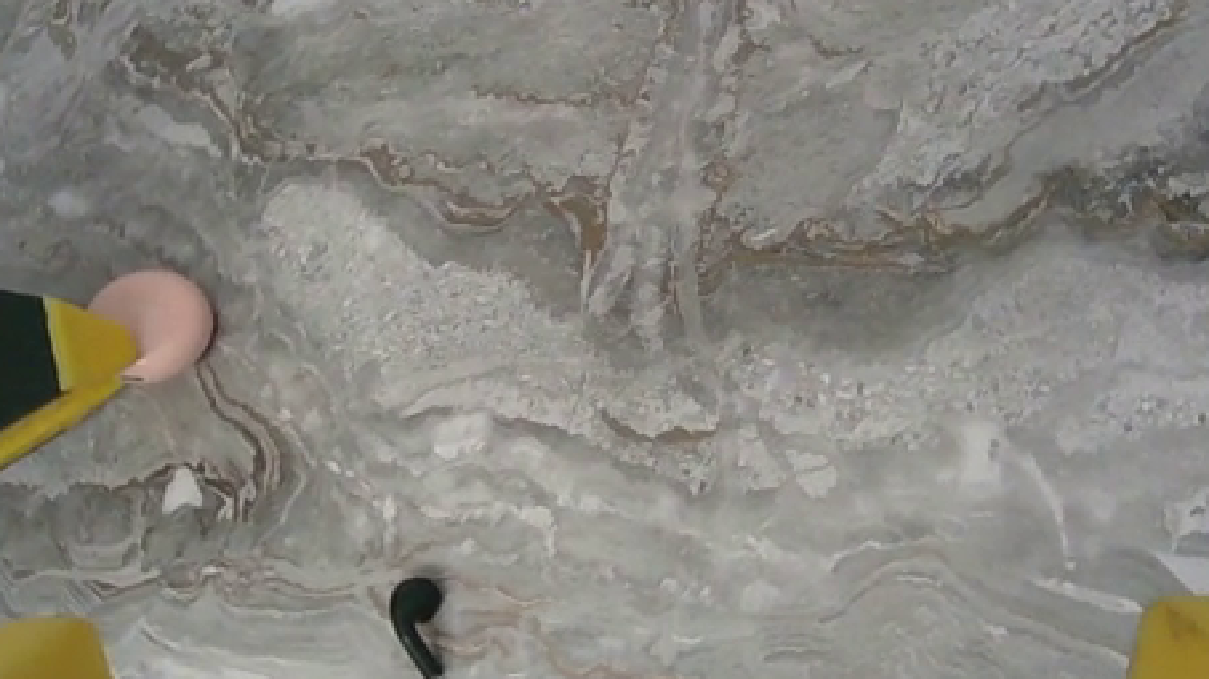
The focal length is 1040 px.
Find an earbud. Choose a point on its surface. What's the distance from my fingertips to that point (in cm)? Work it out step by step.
Where the fingertips would meet: at (620, 654), depth ~ 9.4 cm
Earbud: at (419, 600), depth ~ 34.0 cm
Ahead = object depth - fingertip depth = 34.0 - 9.4 = 24.6 cm
Right of the fingertips ~ -6.3 cm
Down from the fingertips ~ 7.6 cm
Total distance = sqrt(ahead**2 + right**2 + down**2) = sqrt(24.6**2 + (-6.3)**2 + 7.6**2) = 26.5 cm
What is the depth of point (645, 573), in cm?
31.4
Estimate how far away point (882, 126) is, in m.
0.324
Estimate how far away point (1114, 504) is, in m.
0.263
